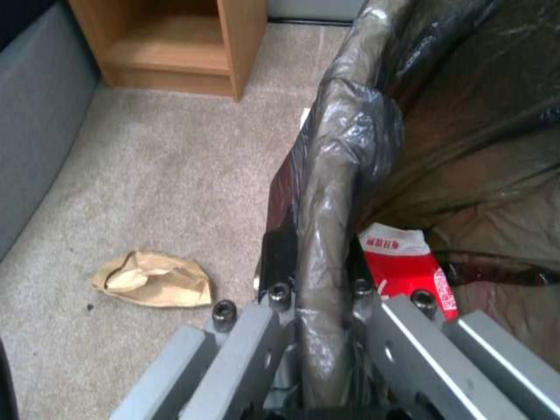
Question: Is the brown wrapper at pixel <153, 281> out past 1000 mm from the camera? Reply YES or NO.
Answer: NO

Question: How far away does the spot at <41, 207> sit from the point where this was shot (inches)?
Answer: roughly 25.8 in

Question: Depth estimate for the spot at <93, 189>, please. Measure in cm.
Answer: roughly 67.2 cm

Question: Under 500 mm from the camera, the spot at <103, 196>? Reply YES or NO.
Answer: NO

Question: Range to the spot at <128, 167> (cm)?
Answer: roughly 69.9 cm

